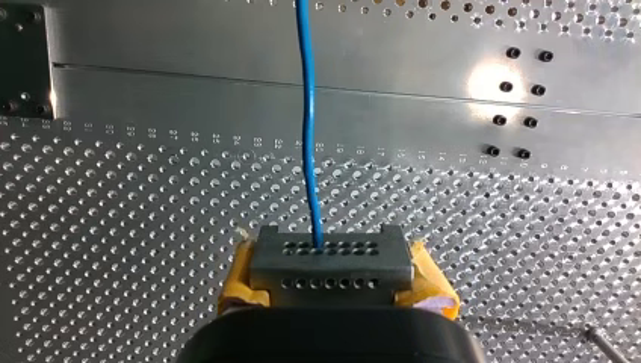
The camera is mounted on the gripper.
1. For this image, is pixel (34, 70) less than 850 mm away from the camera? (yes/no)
yes
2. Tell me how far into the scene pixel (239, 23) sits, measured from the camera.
406 mm
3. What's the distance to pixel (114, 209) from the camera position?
459 mm
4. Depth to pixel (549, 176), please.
450 mm
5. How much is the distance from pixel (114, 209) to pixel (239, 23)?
221 mm
